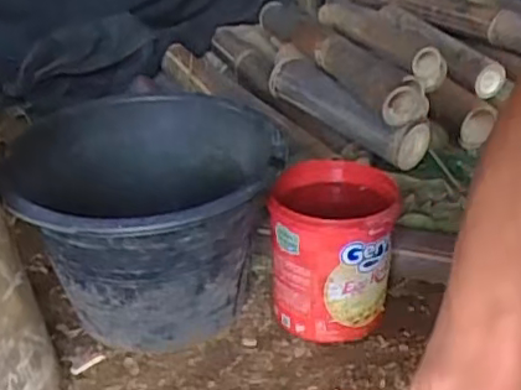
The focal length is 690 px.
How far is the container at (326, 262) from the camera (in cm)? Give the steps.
Opposite edges: (333, 159), (333, 343)
Actual span ~ 20.9 cm
Span in the image = 343 - 159 = 184 px
Depth = focal length * actual span / span in the image = 690 * 20.9 / 184 = 78.4 cm
